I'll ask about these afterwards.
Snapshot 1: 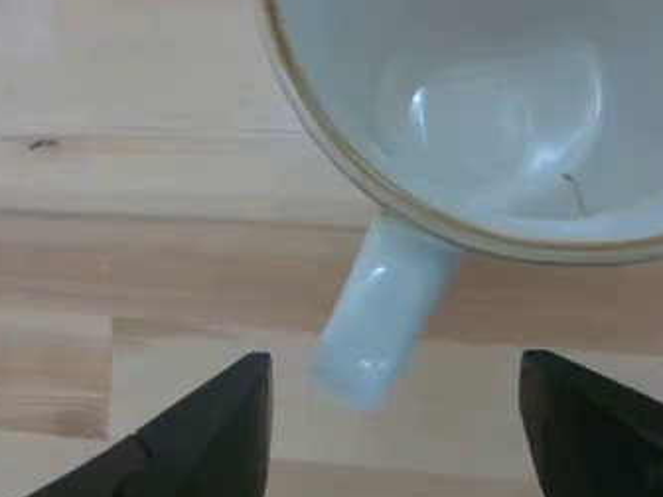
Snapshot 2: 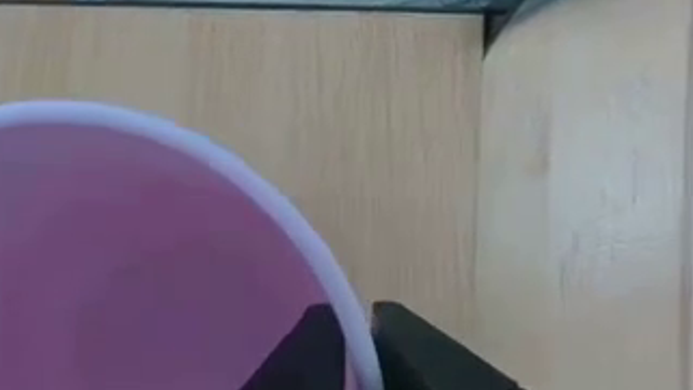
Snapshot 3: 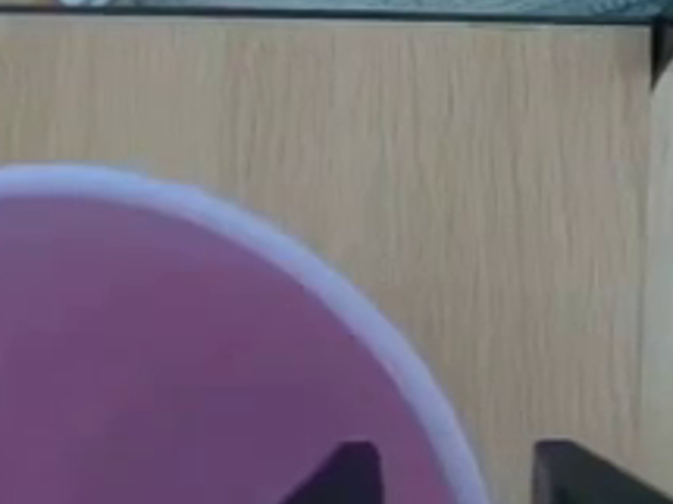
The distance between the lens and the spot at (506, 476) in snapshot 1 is 20.5 cm.
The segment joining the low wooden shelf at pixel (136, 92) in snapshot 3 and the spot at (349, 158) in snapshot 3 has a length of 4.1 cm.
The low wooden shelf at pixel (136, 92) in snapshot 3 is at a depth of 18.8 cm.
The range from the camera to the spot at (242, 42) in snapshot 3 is 18.7 cm.
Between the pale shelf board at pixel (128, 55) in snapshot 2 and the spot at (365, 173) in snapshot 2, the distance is 7.0 cm.
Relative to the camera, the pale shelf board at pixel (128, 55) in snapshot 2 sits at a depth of 18.1 cm.
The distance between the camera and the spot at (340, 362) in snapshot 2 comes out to 8.4 cm.
